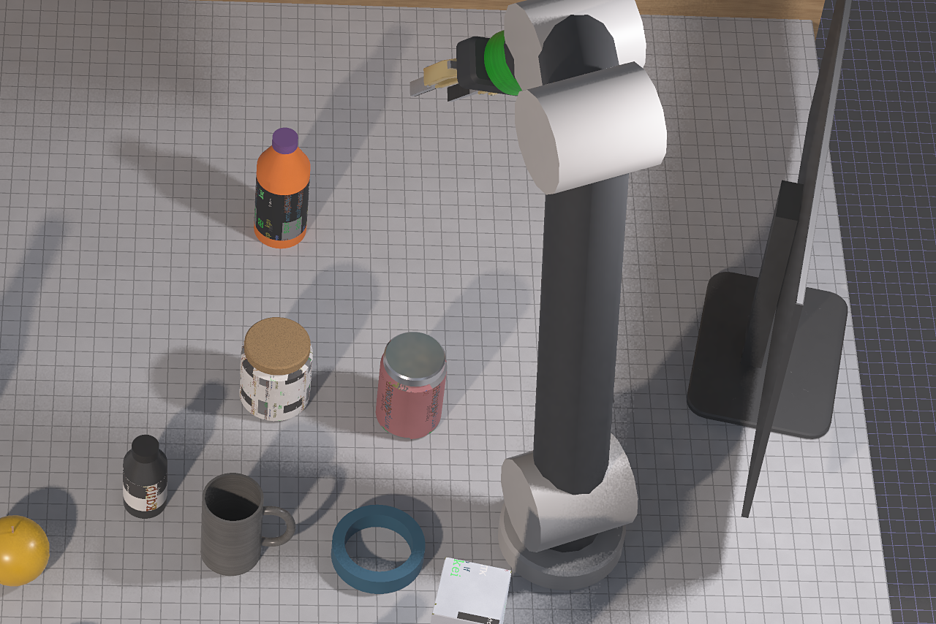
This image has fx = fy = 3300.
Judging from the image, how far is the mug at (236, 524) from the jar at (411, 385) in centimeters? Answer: Somewhere around 27 centimeters.
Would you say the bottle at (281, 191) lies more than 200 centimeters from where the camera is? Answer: Yes.
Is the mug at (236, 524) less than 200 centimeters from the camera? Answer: No.
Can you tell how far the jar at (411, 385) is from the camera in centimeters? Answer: 369 centimeters from the camera.
